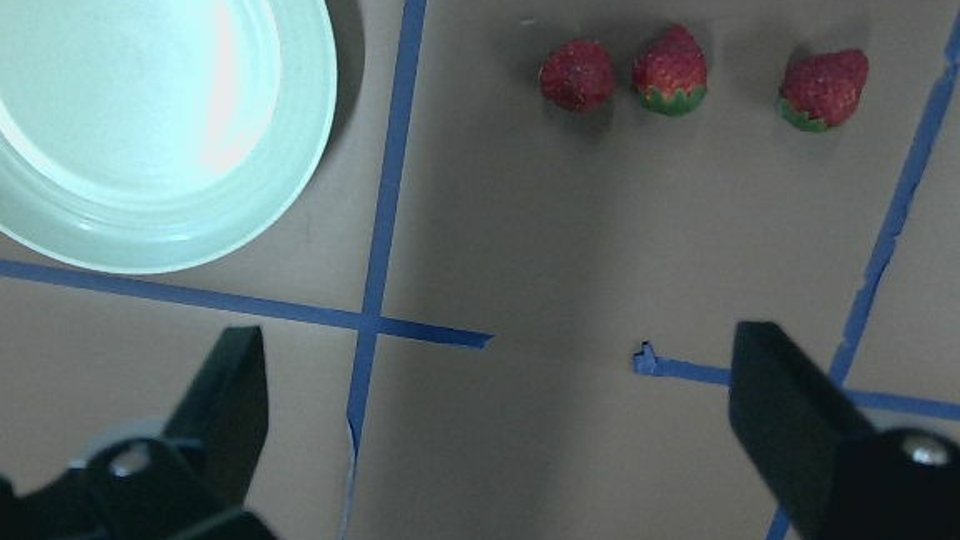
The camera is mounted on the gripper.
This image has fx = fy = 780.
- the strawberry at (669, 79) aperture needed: 0.032 meters
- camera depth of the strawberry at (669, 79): 0.322 meters
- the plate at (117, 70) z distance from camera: 0.353 meters
